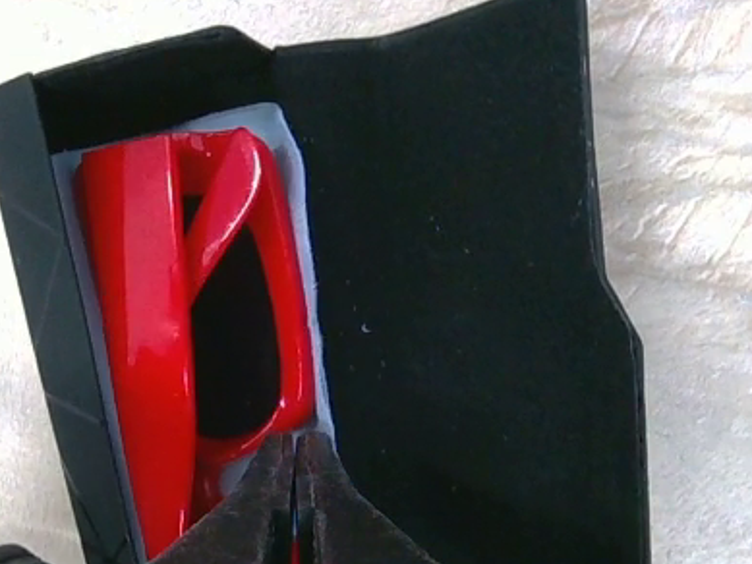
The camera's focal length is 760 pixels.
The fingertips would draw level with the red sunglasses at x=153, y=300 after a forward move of 0.010 meters.
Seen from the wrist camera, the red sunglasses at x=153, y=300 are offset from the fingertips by 0.024 meters left.
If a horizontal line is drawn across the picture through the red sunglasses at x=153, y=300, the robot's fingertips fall below it.
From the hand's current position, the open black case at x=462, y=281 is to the right.
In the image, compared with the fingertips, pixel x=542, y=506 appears lower.
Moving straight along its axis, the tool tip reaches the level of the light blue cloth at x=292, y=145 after 0.039 meters.
